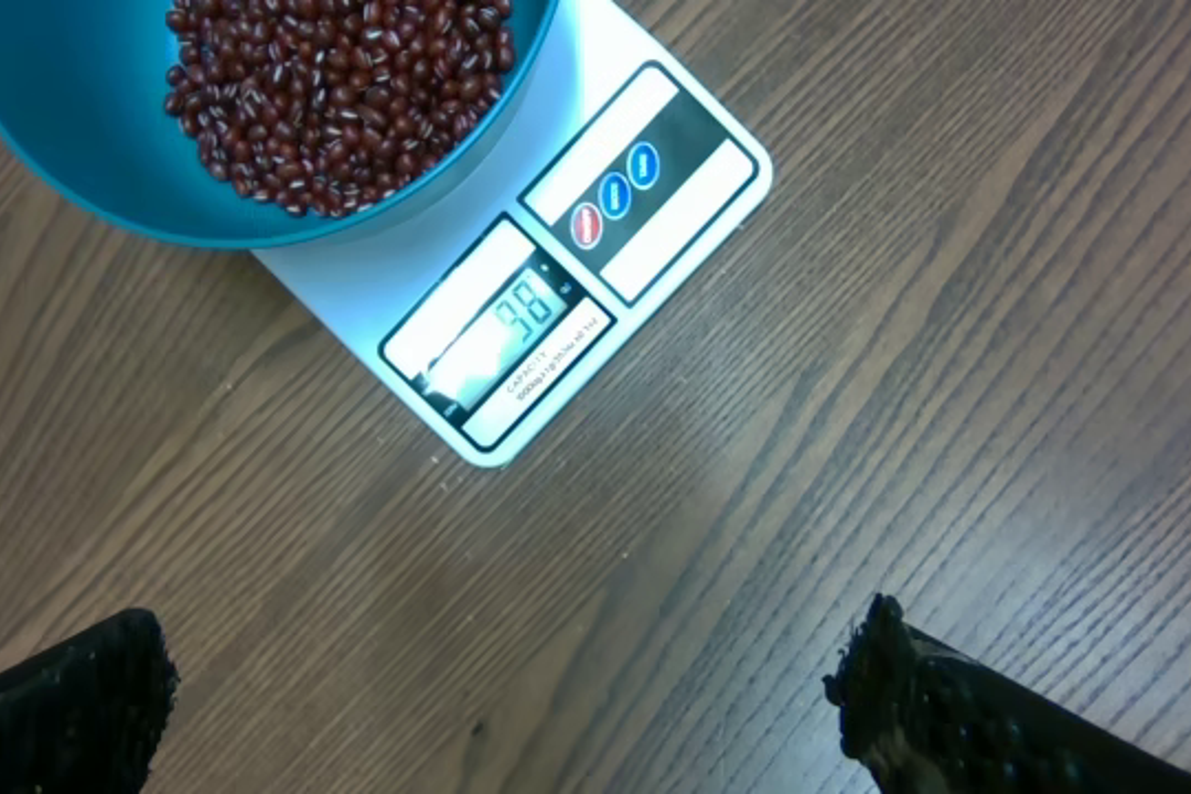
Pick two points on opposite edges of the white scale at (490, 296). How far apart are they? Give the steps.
Actual span ≈ 15.1 cm
Opposite edges: (371, 368), (677, 62)
Span in the image = √((677 − 371)² + (368 − 62)²) = 433 px
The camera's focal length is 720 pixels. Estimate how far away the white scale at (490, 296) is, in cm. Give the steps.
Depth = focal length × actual span ÷ span in the image = 720 × 15.1 ÷ 433 = 25.1 cm
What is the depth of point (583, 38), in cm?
24.8
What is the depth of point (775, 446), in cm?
26.2
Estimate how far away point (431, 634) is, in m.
0.274
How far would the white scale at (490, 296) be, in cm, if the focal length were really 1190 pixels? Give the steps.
Depth = focal length × actual span ÷ span in the image = 1190 × 15.1 ÷ 433 = 41.5 cm
